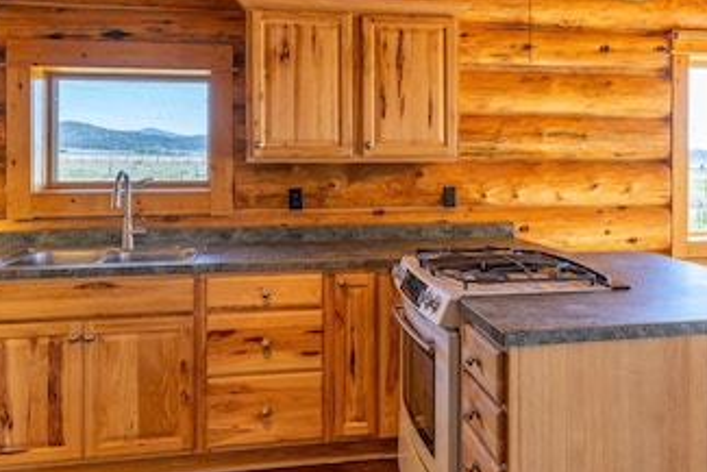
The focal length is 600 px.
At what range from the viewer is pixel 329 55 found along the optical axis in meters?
2.91

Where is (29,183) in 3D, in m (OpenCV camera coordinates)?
(-1.63, -0.29, 3.18)

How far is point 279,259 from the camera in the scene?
2.79 meters

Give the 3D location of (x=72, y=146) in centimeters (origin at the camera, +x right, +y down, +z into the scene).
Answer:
(-148, -50, 329)

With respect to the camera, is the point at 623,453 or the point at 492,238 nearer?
the point at 623,453

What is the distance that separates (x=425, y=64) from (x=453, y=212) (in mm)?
885

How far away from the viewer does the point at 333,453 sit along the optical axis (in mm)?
2949

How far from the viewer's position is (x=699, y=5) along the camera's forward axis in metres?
3.40

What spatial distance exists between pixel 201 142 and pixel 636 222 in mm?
2611

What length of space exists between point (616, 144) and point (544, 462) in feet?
7.98

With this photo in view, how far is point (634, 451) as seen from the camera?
5.35 ft

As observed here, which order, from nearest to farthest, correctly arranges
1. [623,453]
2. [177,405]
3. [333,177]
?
1. [623,453]
2. [177,405]
3. [333,177]

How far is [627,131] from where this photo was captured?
3.47m

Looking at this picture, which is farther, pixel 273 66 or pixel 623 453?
pixel 273 66

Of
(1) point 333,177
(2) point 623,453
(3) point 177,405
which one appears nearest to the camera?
(2) point 623,453

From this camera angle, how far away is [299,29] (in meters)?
2.88

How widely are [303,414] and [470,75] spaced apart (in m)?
2.01

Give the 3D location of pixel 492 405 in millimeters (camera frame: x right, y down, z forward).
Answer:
(385, 450, 1664)

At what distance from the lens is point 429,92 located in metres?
2.99

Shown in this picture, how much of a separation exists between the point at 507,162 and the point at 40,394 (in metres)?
2.55

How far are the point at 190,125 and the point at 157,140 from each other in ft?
0.63

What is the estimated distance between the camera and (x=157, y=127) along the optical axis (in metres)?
3.32

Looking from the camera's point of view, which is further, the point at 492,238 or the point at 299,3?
the point at 492,238
